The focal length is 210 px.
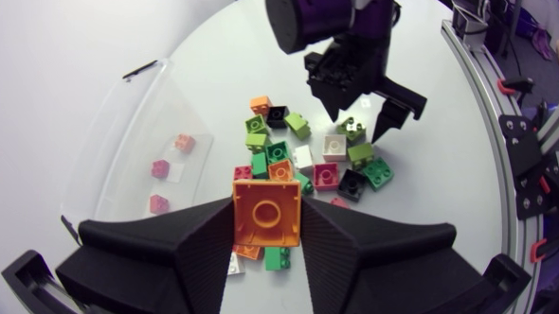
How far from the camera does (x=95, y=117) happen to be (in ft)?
0.923

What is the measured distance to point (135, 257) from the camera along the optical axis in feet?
0.136

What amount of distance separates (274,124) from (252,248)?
0.636 ft

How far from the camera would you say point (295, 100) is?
0.374 meters

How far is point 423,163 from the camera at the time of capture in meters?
0.253

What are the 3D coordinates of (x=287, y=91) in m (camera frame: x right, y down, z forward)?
(0.016, -0.123, 0.391)

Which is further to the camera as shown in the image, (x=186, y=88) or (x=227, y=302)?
(x=186, y=88)

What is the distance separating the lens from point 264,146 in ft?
1.046

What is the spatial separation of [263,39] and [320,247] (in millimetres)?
553

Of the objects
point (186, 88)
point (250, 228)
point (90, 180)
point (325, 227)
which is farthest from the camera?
point (186, 88)

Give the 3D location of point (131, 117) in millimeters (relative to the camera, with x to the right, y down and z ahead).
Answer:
(-296, -75, 351)

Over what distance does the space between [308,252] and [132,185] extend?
0.231 m

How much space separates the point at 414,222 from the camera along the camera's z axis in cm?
22.7

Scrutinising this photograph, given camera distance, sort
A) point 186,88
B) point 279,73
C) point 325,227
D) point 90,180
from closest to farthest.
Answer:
point 325,227 → point 90,180 → point 279,73 → point 186,88

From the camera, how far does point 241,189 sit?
0.102m

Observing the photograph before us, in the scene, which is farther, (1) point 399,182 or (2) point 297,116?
(2) point 297,116

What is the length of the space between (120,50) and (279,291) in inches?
30.48

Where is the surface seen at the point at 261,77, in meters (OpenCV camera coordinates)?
(-0.036, -0.170, 0.433)

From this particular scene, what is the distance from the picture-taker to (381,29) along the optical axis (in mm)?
158

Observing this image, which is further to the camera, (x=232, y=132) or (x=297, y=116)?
(x=232, y=132)

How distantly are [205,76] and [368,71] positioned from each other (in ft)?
1.491

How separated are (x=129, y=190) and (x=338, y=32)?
281 mm

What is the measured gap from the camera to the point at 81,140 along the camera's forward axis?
406 mm
